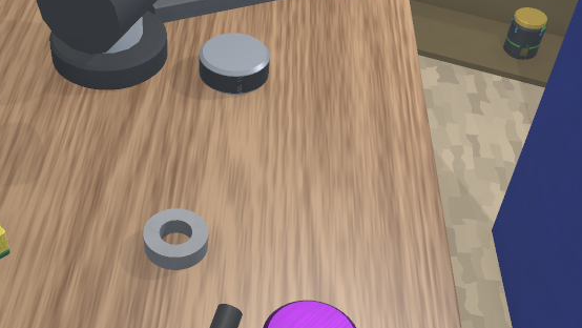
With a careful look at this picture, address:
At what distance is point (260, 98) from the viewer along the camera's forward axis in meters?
0.970

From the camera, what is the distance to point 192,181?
86.0cm

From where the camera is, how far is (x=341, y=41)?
106.7 cm

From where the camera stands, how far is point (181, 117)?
93.4 centimetres

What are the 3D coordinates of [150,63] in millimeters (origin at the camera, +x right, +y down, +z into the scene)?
(-167, -120, 963)

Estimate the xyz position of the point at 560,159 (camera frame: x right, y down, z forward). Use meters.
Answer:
(0.453, -0.008, 1.418)

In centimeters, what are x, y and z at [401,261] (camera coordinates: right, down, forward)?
(10.7, 9.5, 80.4)

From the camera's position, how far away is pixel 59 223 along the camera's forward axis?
0.802m

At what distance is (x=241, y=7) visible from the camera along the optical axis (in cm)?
110.8

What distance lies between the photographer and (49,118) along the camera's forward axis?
3.001 ft

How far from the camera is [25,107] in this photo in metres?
0.925

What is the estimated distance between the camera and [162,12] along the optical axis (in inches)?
41.58
